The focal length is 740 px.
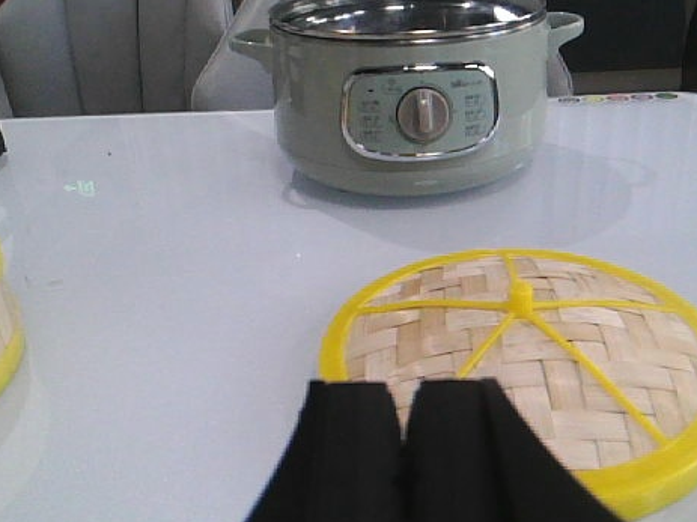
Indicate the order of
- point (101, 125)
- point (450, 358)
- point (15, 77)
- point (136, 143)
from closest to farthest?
point (450, 358), point (136, 143), point (101, 125), point (15, 77)

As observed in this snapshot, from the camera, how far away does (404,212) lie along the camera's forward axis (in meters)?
0.607

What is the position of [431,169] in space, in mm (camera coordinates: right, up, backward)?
(65, 72, -577)

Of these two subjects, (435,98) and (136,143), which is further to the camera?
(136,143)

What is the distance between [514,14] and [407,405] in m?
0.371

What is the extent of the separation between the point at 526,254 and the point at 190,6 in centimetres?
112.7

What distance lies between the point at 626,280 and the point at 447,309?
4.85 inches

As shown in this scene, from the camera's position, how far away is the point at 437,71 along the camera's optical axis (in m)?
0.542

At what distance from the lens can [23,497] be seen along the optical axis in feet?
1.183

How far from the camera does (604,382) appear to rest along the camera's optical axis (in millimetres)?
348

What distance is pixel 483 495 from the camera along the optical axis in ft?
0.295

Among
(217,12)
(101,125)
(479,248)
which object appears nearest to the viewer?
(479,248)

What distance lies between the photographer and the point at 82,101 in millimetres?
1552

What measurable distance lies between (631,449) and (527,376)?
0.182ft

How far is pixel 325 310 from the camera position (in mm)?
484

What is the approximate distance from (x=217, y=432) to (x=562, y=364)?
0.581 feet

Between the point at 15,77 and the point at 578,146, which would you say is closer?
the point at 578,146

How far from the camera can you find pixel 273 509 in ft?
0.278

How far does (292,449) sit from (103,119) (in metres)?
0.849

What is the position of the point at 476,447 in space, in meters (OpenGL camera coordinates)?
(0.017, -0.025, -0.098)

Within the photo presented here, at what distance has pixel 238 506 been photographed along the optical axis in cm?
34.4

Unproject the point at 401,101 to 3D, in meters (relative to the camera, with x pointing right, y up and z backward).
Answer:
(0.039, 0.119, -0.548)

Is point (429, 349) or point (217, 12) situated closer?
point (429, 349)
